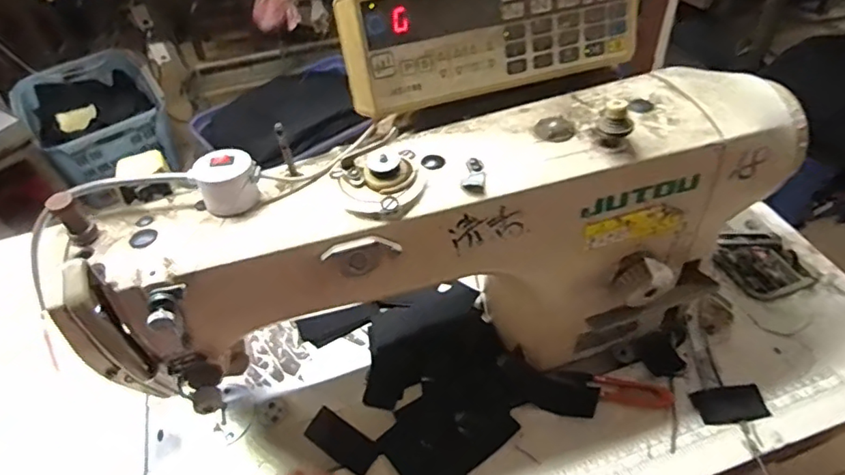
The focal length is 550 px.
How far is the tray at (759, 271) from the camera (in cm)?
59.0
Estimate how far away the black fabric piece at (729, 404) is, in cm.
48.9
